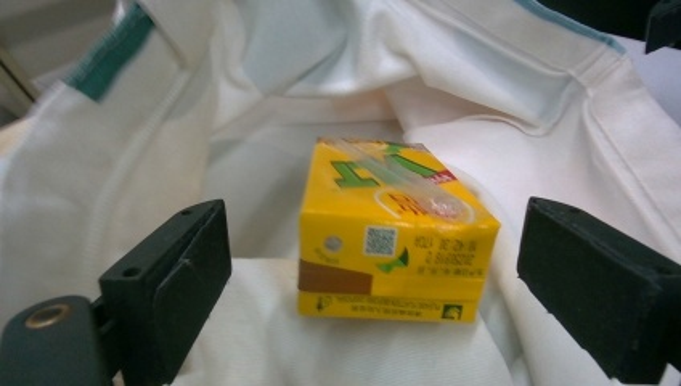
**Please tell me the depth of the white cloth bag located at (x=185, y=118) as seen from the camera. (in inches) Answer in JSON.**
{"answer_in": 5.7}

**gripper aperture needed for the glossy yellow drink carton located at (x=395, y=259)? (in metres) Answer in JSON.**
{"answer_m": 0.057}

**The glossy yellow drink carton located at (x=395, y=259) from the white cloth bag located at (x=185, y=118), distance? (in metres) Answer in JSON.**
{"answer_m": 0.102}

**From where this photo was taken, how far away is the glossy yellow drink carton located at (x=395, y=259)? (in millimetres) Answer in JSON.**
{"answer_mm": 113}

